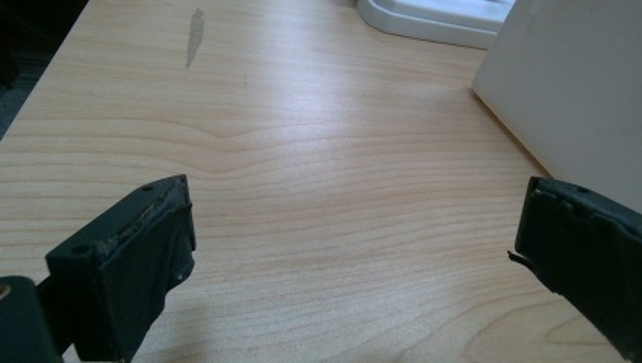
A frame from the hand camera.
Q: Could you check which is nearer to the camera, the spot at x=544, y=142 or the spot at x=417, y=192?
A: The spot at x=417, y=192.
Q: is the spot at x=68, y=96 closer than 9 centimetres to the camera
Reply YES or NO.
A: NO
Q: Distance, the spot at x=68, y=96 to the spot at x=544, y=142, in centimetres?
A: It comes to 29.8 centimetres.
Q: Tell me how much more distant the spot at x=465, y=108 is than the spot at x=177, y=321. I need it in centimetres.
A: Approximately 15.8 centimetres.
